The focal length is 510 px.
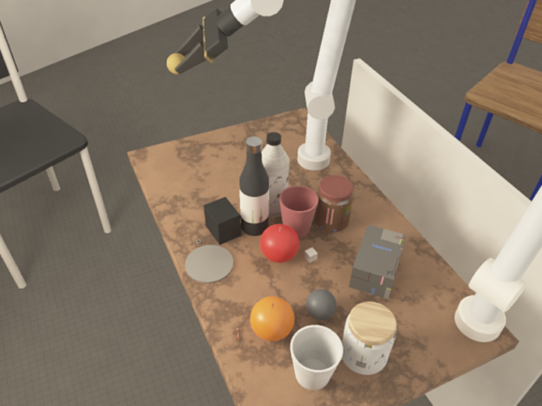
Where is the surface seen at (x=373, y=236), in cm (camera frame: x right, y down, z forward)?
(20.5, 6.7, 101.7)

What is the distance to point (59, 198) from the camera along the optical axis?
7.371 feet

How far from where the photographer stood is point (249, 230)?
1087mm

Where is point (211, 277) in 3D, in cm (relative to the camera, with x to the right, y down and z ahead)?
(-11.8, 14.9, 100.9)

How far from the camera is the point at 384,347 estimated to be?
808 millimetres

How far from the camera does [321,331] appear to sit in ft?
2.761

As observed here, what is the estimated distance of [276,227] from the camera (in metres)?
1.020

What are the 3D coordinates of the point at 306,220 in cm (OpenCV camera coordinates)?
(7.4, 3.7, 105.4)

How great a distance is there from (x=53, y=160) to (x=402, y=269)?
1.246m

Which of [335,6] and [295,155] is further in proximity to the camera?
[295,155]

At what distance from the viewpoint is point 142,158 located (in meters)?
1.283

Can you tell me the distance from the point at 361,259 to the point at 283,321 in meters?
0.207

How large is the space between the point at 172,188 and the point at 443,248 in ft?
2.309

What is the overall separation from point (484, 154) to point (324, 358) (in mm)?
1987

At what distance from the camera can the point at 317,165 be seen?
1245mm

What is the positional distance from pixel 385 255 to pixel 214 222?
35.2cm

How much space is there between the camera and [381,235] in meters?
1.019

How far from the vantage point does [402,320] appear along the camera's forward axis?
948 millimetres

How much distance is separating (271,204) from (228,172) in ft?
0.624
